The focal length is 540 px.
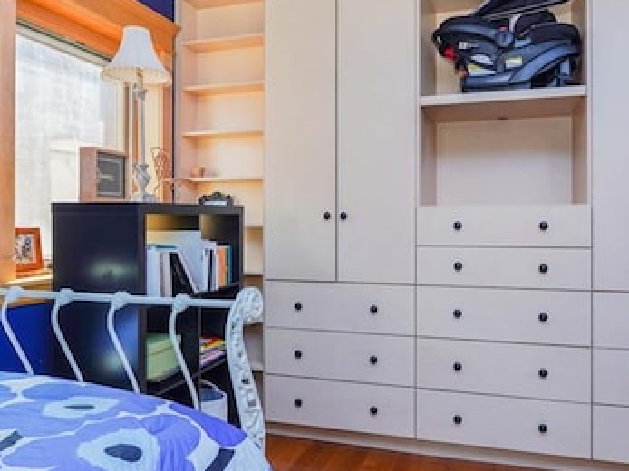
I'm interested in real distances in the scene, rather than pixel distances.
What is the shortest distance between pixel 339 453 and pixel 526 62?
6.47 feet

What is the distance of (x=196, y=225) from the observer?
2478 millimetres

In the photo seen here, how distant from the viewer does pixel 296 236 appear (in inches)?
103

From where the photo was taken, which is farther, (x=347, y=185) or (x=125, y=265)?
(x=347, y=185)

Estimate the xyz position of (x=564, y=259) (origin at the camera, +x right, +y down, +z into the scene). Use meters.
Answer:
(1.05, 0.10, 2.22)

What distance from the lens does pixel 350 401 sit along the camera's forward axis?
8.36 ft

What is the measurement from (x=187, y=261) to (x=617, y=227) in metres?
1.76

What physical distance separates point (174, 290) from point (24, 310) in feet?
1.76

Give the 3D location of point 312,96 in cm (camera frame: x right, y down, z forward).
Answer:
(0, -67, 257)

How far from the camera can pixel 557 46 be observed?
7.41 ft

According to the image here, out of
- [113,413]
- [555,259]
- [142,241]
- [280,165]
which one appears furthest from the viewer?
[280,165]

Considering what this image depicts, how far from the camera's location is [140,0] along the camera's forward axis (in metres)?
2.61

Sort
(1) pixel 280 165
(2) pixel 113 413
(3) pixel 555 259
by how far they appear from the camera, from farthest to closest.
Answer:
(1) pixel 280 165
(3) pixel 555 259
(2) pixel 113 413

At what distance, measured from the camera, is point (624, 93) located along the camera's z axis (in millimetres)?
2126

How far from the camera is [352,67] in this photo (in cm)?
250

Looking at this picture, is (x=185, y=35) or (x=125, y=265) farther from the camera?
(x=185, y=35)

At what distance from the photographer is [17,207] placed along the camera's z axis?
2193mm

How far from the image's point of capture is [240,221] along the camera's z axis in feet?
8.39

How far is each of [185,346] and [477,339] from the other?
125cm

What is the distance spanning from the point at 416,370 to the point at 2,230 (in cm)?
176

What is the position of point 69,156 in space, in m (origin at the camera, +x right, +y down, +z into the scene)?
(-1.09, -0.35, 2.42)

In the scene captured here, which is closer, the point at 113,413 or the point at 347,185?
the point at 113,413

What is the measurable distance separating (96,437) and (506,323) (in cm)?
177
